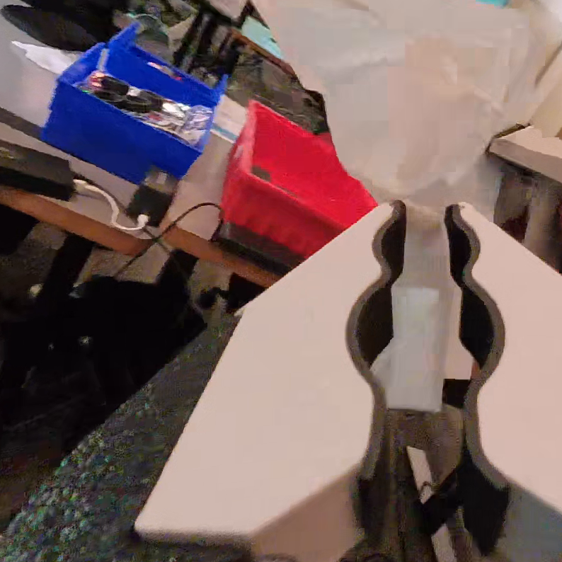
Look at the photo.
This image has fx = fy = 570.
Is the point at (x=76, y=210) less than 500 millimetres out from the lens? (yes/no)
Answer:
no
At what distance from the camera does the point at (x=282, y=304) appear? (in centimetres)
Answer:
Its depth is about 10.2 centimetres.
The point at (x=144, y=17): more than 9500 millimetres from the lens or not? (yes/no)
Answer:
no
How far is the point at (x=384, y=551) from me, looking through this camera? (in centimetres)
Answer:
I'd say 157.4 centimetres.
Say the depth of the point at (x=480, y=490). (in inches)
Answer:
Approximately 2.8 inches.
